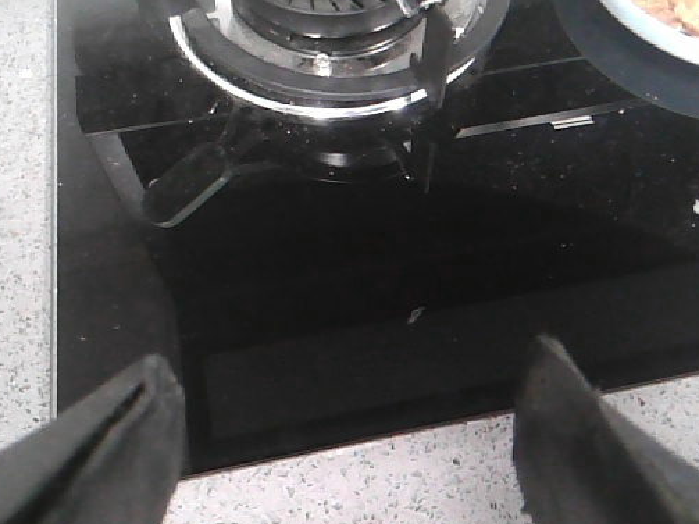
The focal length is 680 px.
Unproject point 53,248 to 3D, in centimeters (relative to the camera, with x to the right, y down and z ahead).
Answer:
(-12.9, -0.6, 30.2)

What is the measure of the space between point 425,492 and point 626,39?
25.5 cm

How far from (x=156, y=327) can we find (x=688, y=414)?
8.49 inches

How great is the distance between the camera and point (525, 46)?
13.97 inches

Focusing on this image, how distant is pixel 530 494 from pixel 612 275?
20.4 cm

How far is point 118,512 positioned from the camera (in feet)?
0.30

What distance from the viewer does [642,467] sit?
79mm

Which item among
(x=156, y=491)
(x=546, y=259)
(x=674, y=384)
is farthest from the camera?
(x=546, y=259)

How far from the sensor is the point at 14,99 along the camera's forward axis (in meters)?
0.34

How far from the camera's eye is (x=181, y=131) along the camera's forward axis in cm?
33.0

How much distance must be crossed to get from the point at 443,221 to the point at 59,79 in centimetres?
20.6

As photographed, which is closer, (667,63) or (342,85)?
(342,85)

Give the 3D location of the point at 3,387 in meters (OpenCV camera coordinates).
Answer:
(-0.137, 0.049, 0.275)

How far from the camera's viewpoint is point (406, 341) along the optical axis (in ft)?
0.91

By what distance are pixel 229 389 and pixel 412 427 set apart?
7.3 cm

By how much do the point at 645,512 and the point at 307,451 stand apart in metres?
0.19

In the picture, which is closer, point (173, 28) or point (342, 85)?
point (342, 85)

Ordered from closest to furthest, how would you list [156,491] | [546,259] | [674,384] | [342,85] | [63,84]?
[156,491] → [674,384] → [546,259] → [342,85] → [63,84]

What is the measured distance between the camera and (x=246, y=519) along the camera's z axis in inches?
9.84

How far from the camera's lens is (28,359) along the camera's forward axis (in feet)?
0.92

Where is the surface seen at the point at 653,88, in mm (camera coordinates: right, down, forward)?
(153, -87, 341)

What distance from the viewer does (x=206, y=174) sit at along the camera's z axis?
31.8cm

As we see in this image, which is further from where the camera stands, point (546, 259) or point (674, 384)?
point (546, 259)
